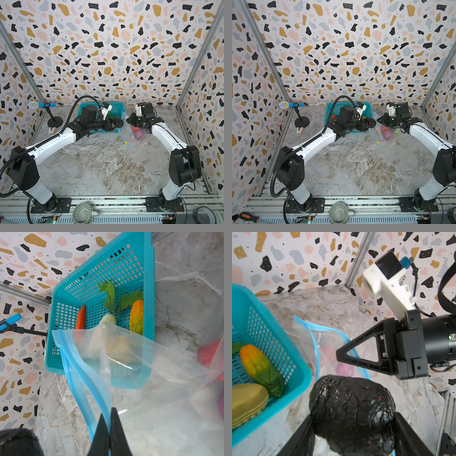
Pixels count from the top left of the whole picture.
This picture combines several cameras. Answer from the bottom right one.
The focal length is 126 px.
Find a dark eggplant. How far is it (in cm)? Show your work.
Pixel: (353, 406)
Edges: (310, 414), (394, 417)
Size in the image = sqrt((394 - 310)**2 + (417 - 414)**2) = 84 px
True size ~ 5.6 cm
Depth = focal length * true size / size in the image = 126 * 5.6 / 84 = 8.4 cm
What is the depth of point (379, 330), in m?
0.162
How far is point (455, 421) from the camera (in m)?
0.527
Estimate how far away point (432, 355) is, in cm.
14.4
